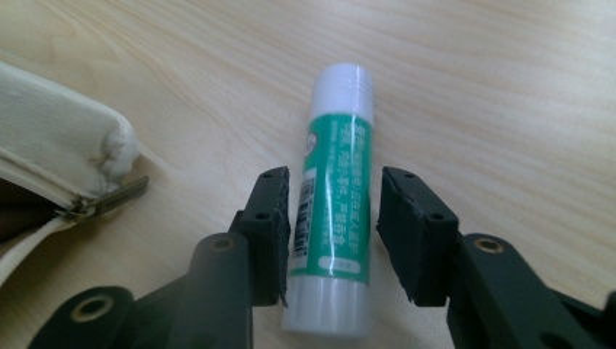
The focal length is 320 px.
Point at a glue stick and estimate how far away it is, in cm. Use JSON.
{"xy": [326, 311], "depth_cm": 7.3}
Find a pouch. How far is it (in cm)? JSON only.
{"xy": [69, 151], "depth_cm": 9.4}
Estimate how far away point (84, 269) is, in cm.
11.6
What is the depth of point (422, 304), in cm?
7.5
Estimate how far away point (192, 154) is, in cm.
13.8
